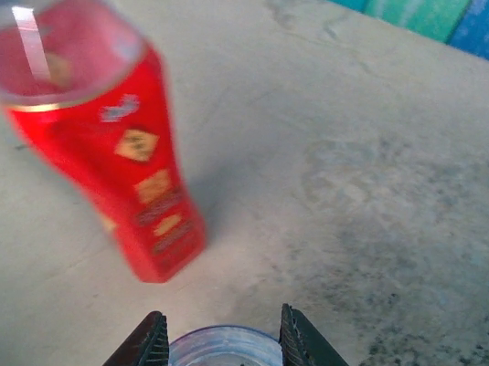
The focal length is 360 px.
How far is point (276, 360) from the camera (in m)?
0.11
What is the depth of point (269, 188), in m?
0.29
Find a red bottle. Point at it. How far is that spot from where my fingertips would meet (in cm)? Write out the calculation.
Where the fingertips would meet: pixel (225, 329), depth ≈ 9.6 cm
Red bottle: pixel (76, 78), depth ≈ 10.9 cm
Ahead = object depth − fingertip depth = 10.9 − 9.6 = 1.3 cm
Right of the fingertips ≈ -4.5 cm
Down from the fingertips ≈ -7.2 cm
Straight-line distance = √(ahead² + right² + down²) = √(1.3² + (-4.5)² + (-7.2)²) = 8.6 cm
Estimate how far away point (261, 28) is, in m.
0.38
